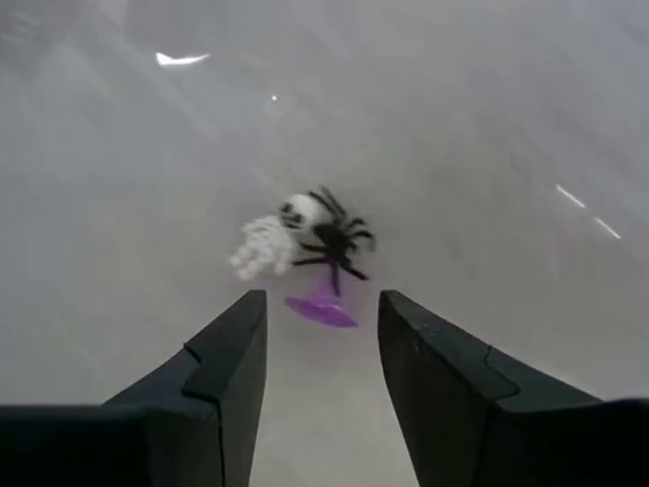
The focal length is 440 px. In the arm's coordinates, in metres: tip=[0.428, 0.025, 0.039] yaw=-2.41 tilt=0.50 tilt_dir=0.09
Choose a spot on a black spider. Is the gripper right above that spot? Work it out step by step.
Black spider: at (337, 234)
Where the gripper would land: (369, 293)
Offset right in the picture: about -0.010 m
Offset up in the picture: about 0.019 m
Picture right, in the arm's axes = (cos(yaw), sin(yaw)) = (cos(-2.41), sin(-2.41)) = (-0.744, -0.668)
Picture up, in the arm's axes = (-sin(yaw), cos(yaw)) = (0.668, -0.744)
Move = offset right * picture right + offset up * picture up = -0.010 * (-0.744, -0.668) + 0.019 * (0.668, -0.744) = (0.020, -0.007) m
Goal = tip + move = (0.428, 0.025) + (0.020, -0.007) = (0.448, 0.018) m
Distance to move = sqrt(0.020^2 + (-0.007)^2) = 0.021 m
Lined up (within 0.02 m)? 0.021 >= 0.02, so no
